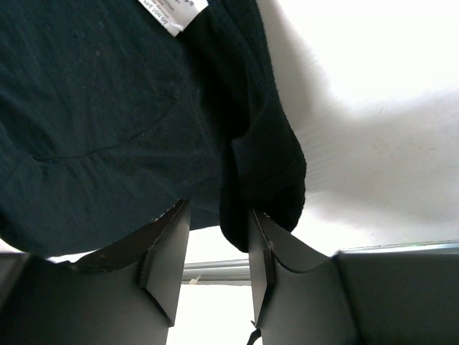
Prompt: how far in front of the tool tip is the white label, along the approach
[centimetres]
Response: 5.7 cm

Prompt: How far should the hand move laterally to line up with the black cloth at pixel [128, 118]? [centimetres]
Response: Left 6.2 cm

Prompt: Does the direction the gripper faces take it within 4 cm of the white label?
Response: No

